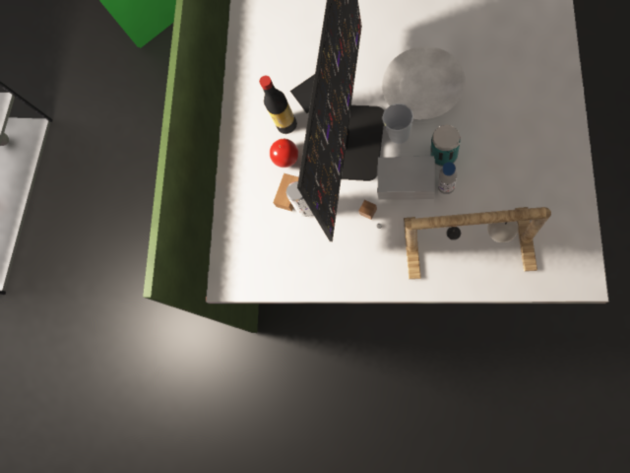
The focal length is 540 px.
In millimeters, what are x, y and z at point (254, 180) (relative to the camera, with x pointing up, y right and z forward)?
(155, -169, 1493)

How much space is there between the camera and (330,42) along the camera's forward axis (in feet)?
3.554

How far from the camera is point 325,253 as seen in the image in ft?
4.592

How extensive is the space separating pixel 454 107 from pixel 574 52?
34.5 cm

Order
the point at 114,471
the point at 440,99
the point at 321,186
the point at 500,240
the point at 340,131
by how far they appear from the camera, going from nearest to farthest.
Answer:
the point at 321,186, the point at 500,240, the point at 340,131, the point at 440,99, the point at 114,471

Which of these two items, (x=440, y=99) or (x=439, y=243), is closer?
(x=439, y=243)

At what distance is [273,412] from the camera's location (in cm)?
207.8

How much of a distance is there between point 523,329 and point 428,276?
85.7 centimetres

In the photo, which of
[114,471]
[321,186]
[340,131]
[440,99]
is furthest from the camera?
[114,471]

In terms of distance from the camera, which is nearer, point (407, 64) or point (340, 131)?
point (340, 131)

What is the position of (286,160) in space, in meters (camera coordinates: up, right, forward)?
(0.203, -0.075, 1.427)

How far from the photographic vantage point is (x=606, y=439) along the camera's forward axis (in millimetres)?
1849

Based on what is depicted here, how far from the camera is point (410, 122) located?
1.347m

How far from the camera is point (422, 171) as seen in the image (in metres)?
1.351

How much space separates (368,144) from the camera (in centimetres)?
144.9

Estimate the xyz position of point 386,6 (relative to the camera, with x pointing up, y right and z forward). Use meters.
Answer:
(0.672, 0.209, 1.567)

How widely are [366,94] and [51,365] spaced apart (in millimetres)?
1778

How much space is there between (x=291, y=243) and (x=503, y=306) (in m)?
1.013

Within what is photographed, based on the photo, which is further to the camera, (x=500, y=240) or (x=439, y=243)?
(x=439, y=243)

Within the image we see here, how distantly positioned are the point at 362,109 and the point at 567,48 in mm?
565

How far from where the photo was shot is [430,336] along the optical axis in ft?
6.715

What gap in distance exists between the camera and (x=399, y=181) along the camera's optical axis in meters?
1.355

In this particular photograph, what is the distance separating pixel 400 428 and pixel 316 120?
1368mm
